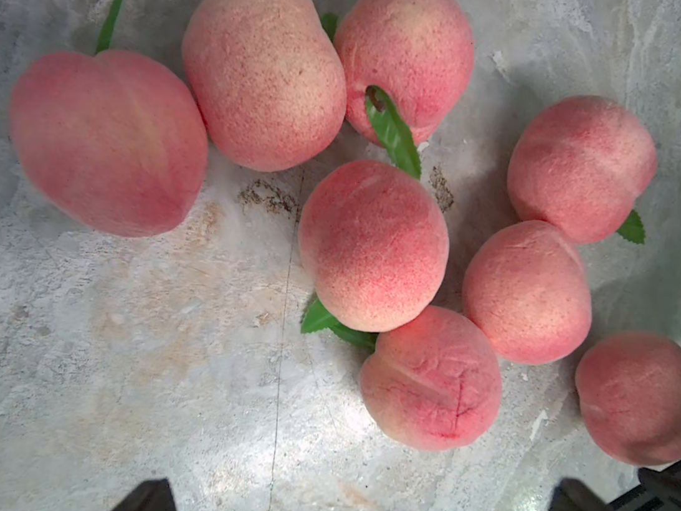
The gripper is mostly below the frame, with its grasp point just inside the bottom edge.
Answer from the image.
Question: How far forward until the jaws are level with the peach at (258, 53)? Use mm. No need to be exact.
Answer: 133

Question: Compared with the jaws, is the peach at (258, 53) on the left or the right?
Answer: left

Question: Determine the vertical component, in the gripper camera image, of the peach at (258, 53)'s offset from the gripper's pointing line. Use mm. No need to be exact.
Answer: 82 up

